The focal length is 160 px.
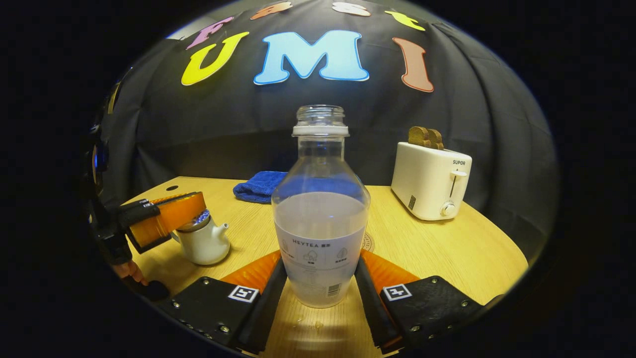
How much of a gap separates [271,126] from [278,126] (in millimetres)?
22

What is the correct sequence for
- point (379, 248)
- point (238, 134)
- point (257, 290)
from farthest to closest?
point (238, 134) > point (379, 248) > point (257, 290)

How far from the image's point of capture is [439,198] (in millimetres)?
230

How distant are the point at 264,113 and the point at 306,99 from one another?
135mm

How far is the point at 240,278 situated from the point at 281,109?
455 mm

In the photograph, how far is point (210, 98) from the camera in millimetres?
378

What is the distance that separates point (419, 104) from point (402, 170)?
283mm

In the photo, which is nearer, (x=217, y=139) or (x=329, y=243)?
(x=329, y=243)

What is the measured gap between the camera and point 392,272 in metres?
0.086

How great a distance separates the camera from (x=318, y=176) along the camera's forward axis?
81 millimetres

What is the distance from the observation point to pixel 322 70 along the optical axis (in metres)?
0.352

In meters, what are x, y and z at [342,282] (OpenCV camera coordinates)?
(0.016, 0.081, 0.092)

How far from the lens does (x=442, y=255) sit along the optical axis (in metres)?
0.163

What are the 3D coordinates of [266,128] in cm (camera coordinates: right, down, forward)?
(-15.9, -18.6, 42.5)

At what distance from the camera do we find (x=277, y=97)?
38.6 cm

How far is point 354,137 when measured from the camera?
0.431 metres

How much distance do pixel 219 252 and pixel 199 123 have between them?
1.785 feet

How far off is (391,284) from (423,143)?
0.323 m

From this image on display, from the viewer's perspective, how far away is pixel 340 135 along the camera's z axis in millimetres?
79

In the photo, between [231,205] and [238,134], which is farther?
[238,134]

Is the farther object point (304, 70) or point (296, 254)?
point (304, 70)

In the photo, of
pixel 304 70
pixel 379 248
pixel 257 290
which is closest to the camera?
pixel 257 290

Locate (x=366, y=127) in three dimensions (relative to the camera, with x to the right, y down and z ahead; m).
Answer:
(0.135, -0.184, 0.418)
